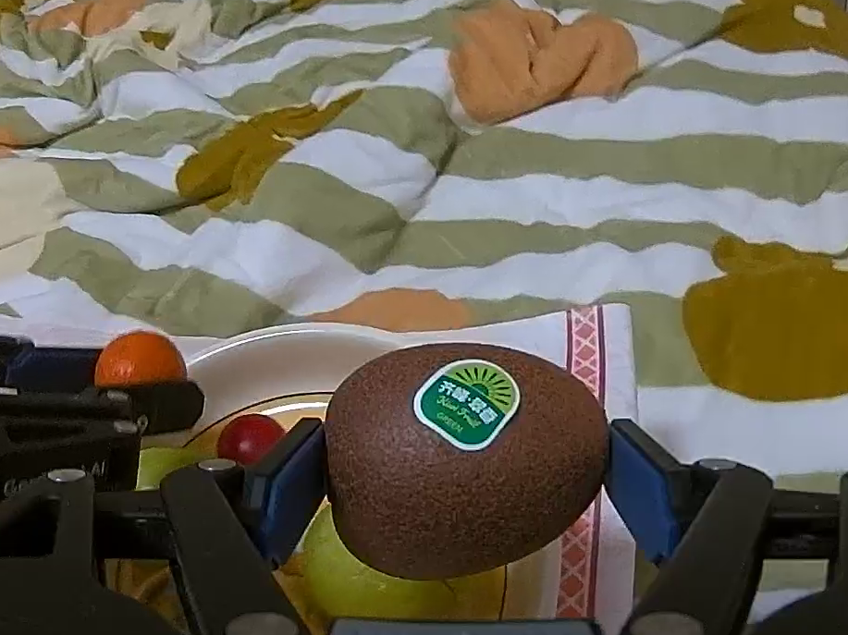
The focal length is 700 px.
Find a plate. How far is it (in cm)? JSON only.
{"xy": [266, 361], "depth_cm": 29.1}
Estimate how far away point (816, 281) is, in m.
0.429
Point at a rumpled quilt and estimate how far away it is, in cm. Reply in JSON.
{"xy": [414, 116], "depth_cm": 69.3}
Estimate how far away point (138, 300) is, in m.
0.579
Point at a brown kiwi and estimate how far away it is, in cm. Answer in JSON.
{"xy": [467, 471], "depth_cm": 11.4}
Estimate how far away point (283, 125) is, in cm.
74.6
